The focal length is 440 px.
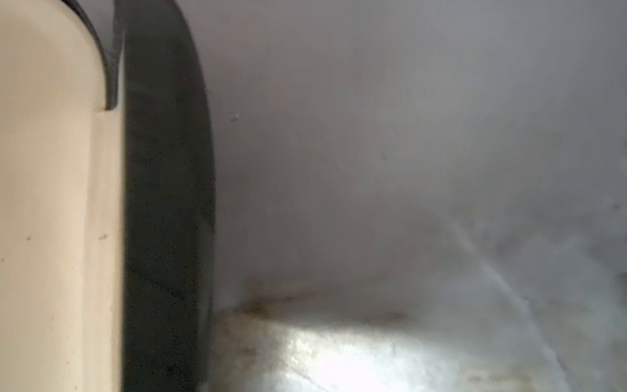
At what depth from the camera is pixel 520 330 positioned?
4.04 inches

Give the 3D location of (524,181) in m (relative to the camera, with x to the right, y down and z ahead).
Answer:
(0.040, -0.003, 0.094)

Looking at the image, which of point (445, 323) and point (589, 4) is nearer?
point (589, 4)

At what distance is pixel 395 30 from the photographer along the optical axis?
0.297ft

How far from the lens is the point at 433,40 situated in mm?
90

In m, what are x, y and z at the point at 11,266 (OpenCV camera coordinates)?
(-0.066, 0.015, 0.087)

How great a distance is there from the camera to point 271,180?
0.104 metres

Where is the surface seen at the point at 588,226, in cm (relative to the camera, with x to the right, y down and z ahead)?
(5.1, 0.5, 9.4)

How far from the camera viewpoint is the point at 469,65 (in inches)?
3.54

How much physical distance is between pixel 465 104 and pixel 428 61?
0.011 metres

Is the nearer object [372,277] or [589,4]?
[589,4]

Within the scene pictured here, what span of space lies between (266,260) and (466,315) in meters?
0.046

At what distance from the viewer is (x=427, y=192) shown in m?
0.098

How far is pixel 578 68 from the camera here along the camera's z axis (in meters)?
0.087

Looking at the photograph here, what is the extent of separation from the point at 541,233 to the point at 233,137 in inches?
2.63

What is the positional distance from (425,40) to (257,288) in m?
0.066

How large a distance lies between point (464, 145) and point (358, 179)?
0.071ft

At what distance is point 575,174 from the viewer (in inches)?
3.63

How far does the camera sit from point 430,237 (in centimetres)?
10.1

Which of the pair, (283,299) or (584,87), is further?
(283,299)

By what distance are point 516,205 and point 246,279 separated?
62 millimetres
